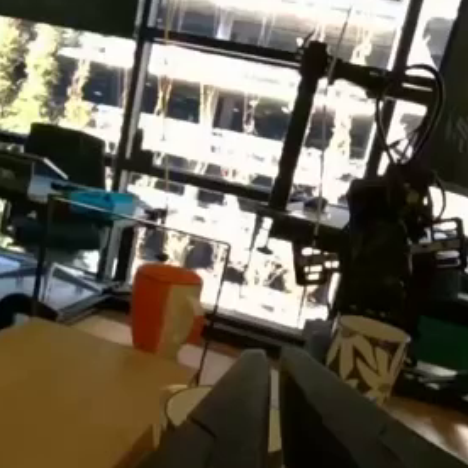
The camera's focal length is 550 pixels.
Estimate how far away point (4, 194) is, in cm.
215.8
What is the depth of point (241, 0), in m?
3.253
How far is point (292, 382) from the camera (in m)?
0.091
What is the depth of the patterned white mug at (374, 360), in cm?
59.4
